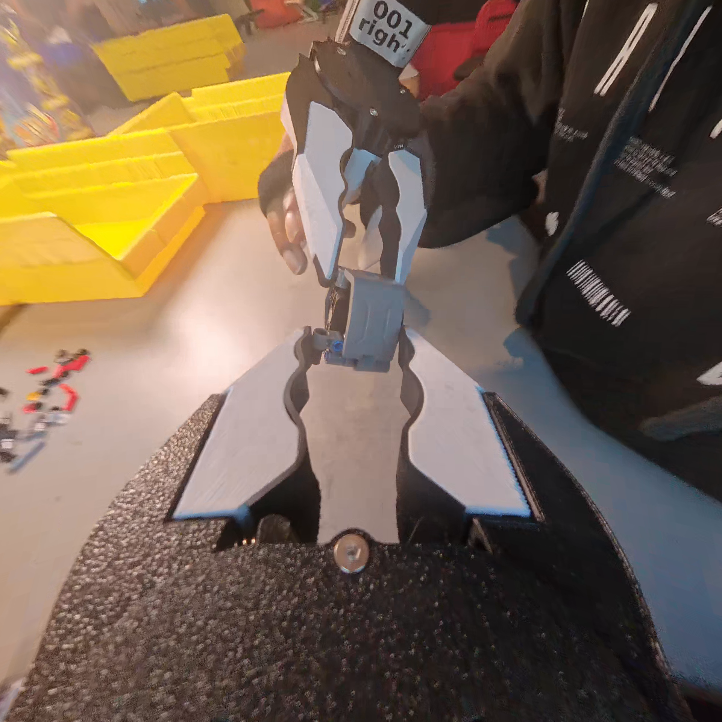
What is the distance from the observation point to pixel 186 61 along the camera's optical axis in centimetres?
70.9

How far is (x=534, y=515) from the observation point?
0.204ft

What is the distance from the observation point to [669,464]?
14.8 centimetres

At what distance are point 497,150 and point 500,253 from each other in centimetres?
9.8

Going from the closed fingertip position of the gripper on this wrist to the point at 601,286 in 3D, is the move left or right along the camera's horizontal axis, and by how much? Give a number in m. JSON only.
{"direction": "right", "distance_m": 0.130}

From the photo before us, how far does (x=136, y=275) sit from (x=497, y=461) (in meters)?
0.377

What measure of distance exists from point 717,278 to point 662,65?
98mm

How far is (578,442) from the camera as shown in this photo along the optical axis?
0.186 metres

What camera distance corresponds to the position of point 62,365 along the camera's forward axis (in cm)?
28.4

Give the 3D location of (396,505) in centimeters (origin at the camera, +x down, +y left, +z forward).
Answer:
(8.5, -2.1, 17.7)

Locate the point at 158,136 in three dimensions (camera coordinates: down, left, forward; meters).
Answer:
(-0.283, 0.255, 0.382)

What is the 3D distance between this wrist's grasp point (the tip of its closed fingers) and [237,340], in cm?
17.2

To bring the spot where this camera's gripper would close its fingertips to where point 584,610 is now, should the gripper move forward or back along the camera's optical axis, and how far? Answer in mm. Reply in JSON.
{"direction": "back", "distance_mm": 104}

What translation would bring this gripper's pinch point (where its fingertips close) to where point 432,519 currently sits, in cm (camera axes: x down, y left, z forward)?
(5.1, -1.7, -8.2)

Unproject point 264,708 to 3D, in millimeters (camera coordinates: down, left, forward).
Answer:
(43, 12, 37)

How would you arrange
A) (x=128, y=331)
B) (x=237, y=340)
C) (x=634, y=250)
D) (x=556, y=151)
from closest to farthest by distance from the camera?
(x=634, y=250) < (x=556, y=151) < (x=237, y=340) < (x=128, y=331)

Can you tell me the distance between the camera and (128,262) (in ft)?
1.003

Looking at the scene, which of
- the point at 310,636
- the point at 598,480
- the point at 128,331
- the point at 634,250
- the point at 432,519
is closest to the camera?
the point at 310,636

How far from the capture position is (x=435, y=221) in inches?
12.65

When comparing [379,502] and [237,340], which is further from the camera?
[237,340]

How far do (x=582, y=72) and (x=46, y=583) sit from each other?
17.40 inches

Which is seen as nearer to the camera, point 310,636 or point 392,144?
point 310,636

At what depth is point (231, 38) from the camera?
0.761 m

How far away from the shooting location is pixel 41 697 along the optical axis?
4.1 cm

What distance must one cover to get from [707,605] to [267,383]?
0.707 feet

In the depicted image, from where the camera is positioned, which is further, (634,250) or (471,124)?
(471,124)

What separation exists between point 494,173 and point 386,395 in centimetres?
25.9
